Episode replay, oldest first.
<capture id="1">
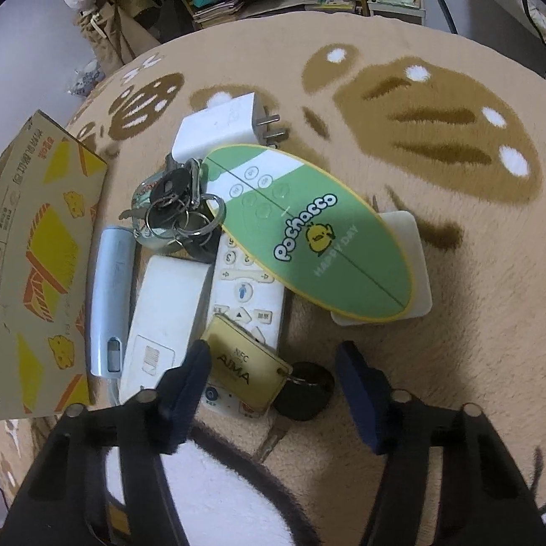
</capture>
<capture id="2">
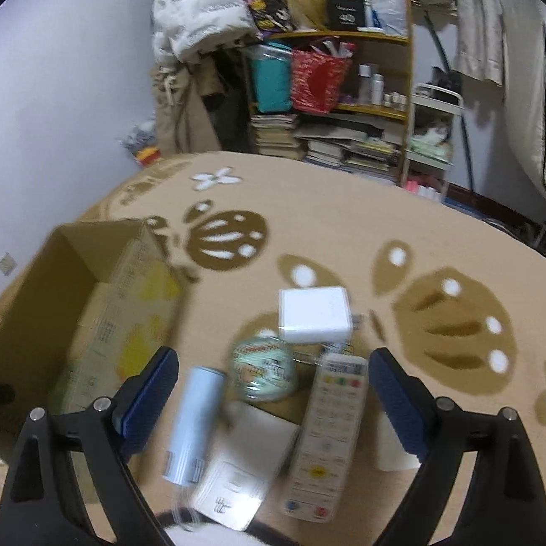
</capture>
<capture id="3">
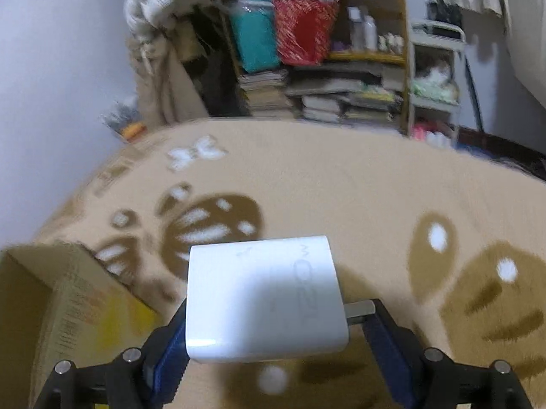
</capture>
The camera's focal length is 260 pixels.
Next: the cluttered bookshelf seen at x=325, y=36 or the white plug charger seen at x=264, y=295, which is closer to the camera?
The white plug charger is nearer.

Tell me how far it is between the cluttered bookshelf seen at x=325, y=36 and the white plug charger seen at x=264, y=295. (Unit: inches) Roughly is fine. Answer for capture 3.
Approximately 35 inches.

